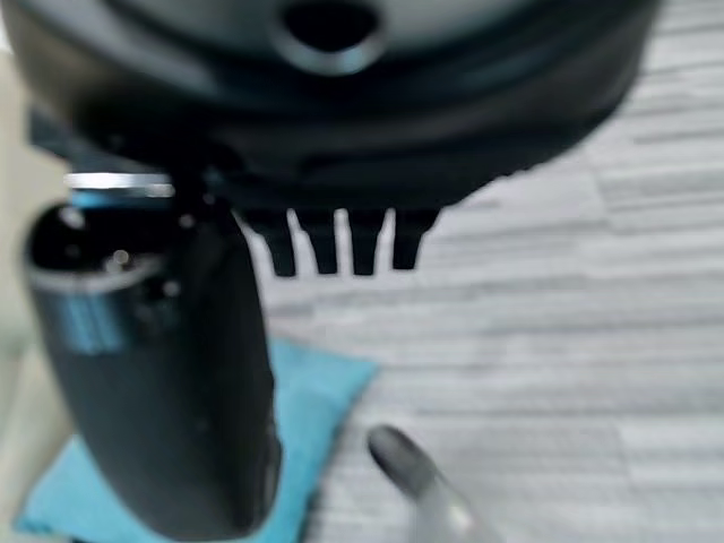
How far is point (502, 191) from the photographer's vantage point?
2.321 ft

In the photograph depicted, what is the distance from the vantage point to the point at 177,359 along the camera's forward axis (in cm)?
6.8

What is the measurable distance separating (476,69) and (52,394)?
709mm

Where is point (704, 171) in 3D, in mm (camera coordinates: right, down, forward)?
(645, -208, 633)

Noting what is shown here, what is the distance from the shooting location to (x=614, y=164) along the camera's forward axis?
67.8 centimetres

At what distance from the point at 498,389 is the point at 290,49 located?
1.978ft

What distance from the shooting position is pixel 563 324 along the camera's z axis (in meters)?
0.578

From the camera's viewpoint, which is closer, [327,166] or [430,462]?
[327,166]

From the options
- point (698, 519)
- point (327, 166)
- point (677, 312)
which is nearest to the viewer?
point (327, 166)

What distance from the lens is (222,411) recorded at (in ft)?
0.256

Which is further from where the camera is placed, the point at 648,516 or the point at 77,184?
the point at 648,516

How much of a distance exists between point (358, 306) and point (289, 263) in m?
0.539

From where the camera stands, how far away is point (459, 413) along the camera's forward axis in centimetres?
55.7

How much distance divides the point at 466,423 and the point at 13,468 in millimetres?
656

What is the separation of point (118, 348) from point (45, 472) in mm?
662

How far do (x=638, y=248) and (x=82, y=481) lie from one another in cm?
95.4

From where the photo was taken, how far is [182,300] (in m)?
0.065

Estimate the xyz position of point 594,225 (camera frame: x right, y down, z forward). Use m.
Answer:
(0.435, -0.105, 0.636)

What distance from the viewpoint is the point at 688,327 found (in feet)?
1.750

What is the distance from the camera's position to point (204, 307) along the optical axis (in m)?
0.070

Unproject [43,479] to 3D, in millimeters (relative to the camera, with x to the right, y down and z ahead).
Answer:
(-460, 287, 489)

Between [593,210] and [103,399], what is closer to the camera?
[103,399]

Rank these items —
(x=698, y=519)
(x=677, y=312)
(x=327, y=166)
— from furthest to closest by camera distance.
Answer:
(x=677, y=312) > (x=698, y=519) > (x=327, y=166)
